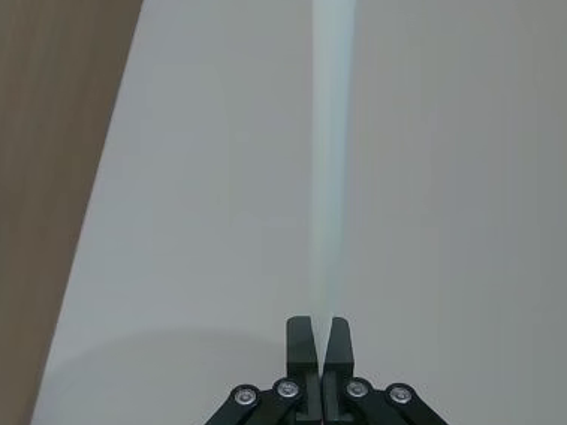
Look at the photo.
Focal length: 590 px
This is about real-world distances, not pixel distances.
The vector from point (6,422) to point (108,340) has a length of 14.6 cm.
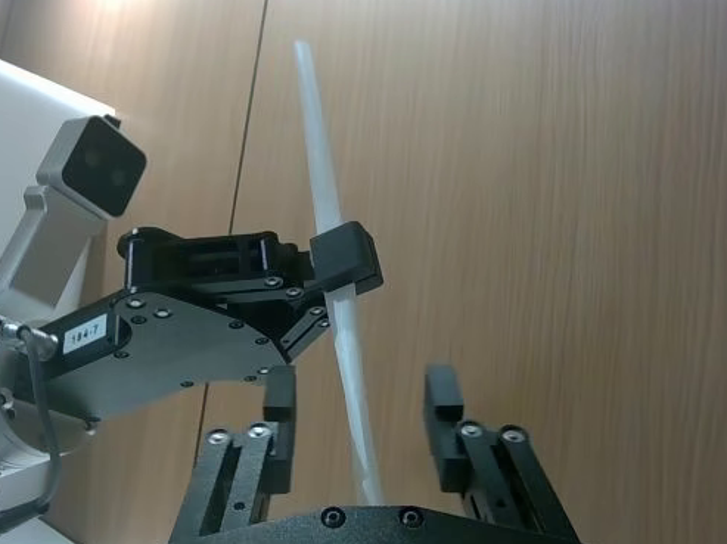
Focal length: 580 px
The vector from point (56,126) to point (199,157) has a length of 26.8 cm.
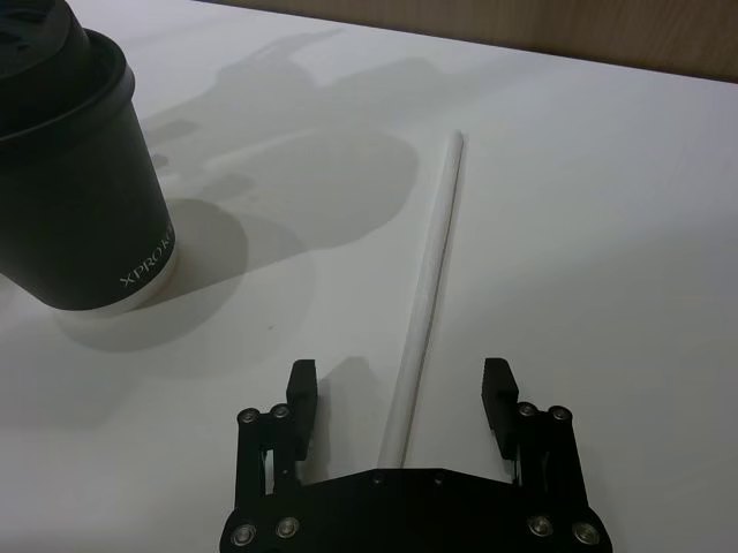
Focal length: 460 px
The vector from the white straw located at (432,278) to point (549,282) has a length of 5.5 cm.
